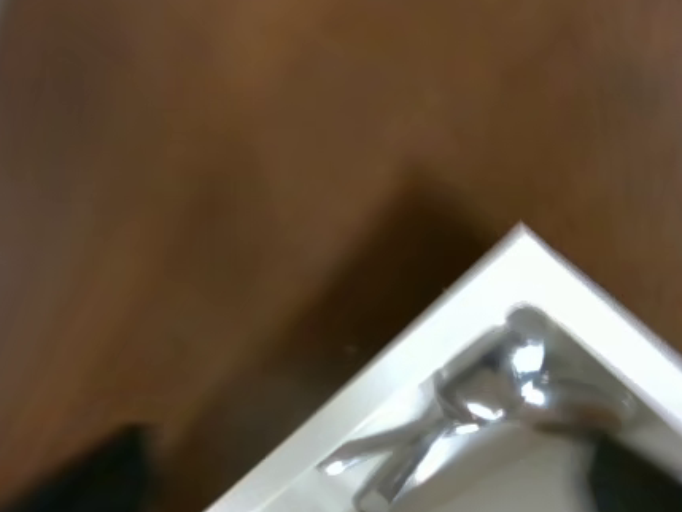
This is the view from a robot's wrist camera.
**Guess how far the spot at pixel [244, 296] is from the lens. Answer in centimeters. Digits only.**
29.7

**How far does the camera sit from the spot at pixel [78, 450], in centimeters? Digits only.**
44.2

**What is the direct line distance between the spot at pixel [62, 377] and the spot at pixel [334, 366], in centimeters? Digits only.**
23.7

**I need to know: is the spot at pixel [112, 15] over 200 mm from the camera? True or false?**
True.

